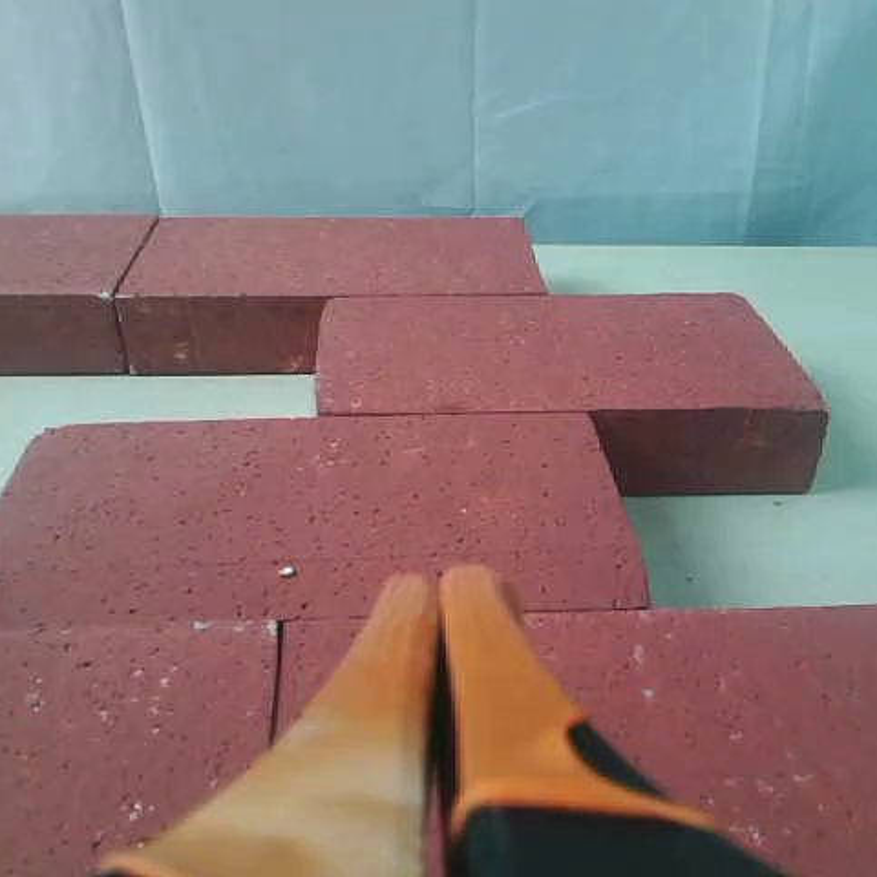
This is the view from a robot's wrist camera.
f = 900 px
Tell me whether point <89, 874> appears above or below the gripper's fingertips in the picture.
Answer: In the picture, point <89, 874> is below the gripper's fingertips.
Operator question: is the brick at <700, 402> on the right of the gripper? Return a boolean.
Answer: True
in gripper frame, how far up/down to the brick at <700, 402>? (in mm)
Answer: It's 71 mm down.
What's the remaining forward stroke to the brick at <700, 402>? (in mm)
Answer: Around 277 mm to go.
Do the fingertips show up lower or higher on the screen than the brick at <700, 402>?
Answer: The fingertips are lower in the frame.
